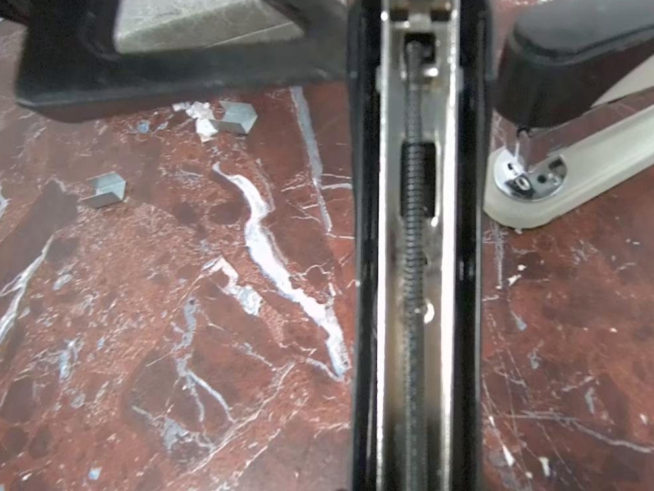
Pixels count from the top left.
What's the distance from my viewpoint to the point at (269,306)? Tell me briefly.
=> Depth: 7 inches.
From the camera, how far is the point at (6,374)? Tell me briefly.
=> Maybe 8 inches.
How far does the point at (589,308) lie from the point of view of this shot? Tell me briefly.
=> 6 inches.
